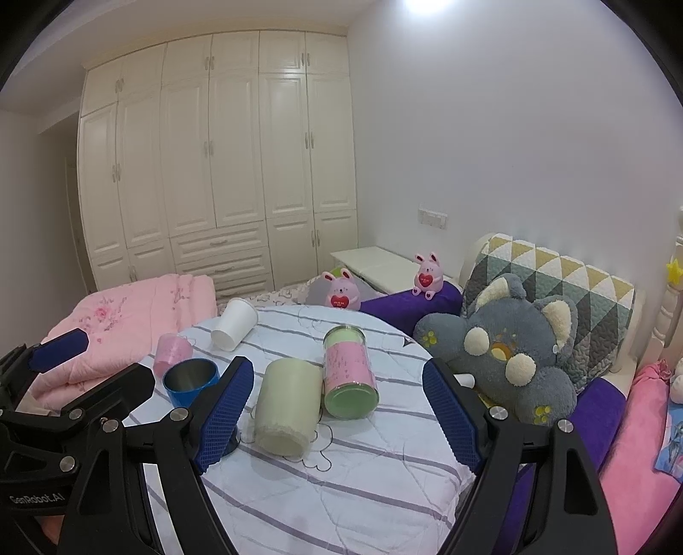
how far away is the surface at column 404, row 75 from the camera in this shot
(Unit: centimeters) 119.8 cm or so.
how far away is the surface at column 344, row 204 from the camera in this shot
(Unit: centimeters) 217.2 cm or so.
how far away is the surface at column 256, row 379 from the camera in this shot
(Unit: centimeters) 38.5 cm or so.
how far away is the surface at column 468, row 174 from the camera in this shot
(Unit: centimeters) 107.6 cm or so.
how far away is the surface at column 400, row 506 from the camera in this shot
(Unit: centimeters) 18.9 cm or so.
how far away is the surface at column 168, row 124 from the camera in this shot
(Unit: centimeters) 136.8 cm or so.
